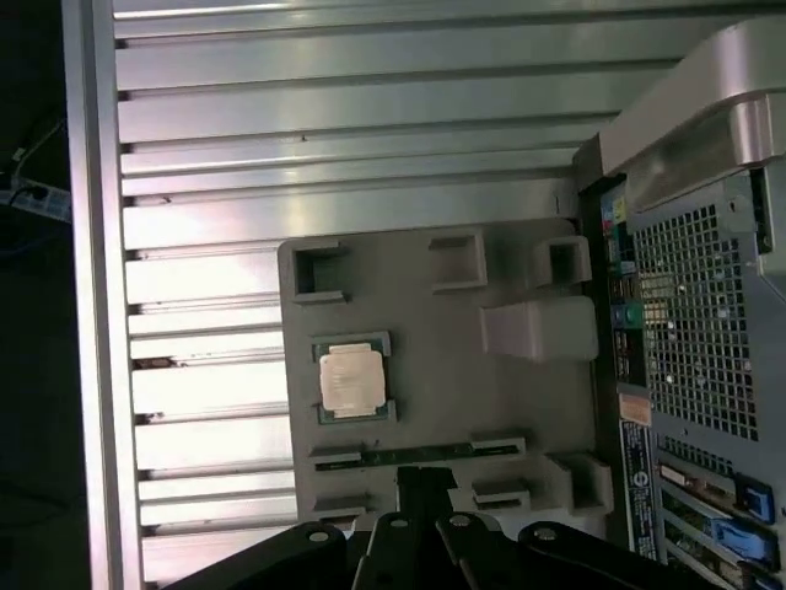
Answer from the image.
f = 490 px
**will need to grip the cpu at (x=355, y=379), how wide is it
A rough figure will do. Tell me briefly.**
Close to 44 mm.

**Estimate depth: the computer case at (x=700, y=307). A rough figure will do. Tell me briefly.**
Approximately 243 mm.

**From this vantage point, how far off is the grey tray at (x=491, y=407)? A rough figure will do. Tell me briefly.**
Looks like 342 mm.

